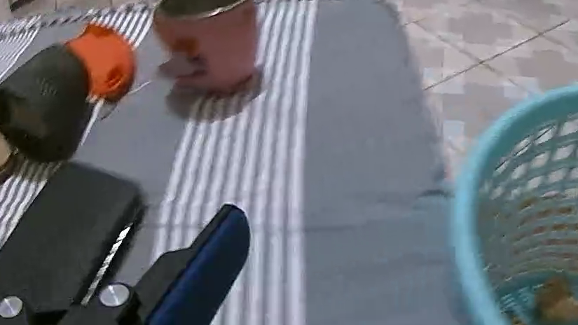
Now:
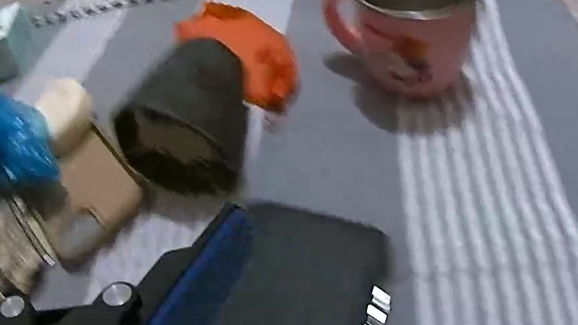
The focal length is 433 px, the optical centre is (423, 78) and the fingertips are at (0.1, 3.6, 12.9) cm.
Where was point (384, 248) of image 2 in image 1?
[141, 203]
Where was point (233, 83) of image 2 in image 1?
[72, 78]
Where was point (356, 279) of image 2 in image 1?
[105, 219]
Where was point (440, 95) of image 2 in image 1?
[234, 90]
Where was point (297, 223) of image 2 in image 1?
[77, 176]
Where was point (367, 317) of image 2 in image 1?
[111, 250]
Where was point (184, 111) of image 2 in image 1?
[32, 98]
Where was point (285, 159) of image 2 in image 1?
[102, 137]
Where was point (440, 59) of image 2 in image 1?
[217, 55]
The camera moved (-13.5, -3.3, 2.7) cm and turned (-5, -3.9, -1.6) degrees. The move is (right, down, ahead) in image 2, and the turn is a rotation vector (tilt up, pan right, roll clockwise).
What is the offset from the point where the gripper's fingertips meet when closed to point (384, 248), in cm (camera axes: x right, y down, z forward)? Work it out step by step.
Same point in image 1: (141, 203)
Lens distortion: too large to triangulate
Depth ≈ 18.8 cm
Right of the camera ≈ -1.8 cm
Down from the camera ≈ 7.8 cm
From the fingertips = (right, down, depth) - fingertips = (-1.8, 7.8, 18.8) - (0.1, 3.6, 12.9) = (-1.9, 4.2, 5.9) cm
Would closing now pinch that exact spot? no
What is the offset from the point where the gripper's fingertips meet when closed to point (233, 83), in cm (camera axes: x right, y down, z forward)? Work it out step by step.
Same point in image 1: (72, 78)
Lens distortion: too large to triangulate
Depth ≈ 22.5 cm
Right of the camera ≈ -10.6 cm
Down from the camera ≈ 0.3 cm
From the fingertips = (right, down, depth) - fingertips = (-10.6, 0.3, 22.5) - (0.1, 3.6, 12.9) = (-10.7, -3.3, 9.6) cm
Would closing now pinch that exact spot? no
